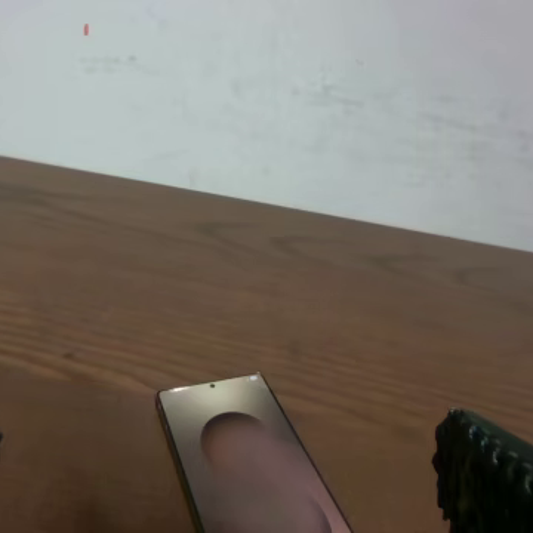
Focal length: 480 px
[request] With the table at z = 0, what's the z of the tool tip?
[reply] 16.5 cm
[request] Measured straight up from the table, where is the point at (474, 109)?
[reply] 15.8 cm
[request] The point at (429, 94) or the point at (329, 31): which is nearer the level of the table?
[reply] The point at (429, 94)
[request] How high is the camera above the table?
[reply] 24.3 cm
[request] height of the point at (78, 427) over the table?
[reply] 0.0 cm
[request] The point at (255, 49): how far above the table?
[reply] 17.5 cm
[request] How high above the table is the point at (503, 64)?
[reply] 20.9 cm
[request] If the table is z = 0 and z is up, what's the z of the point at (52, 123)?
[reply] 5.1 cm
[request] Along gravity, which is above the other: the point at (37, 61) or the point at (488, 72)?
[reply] The point at (488, 72)
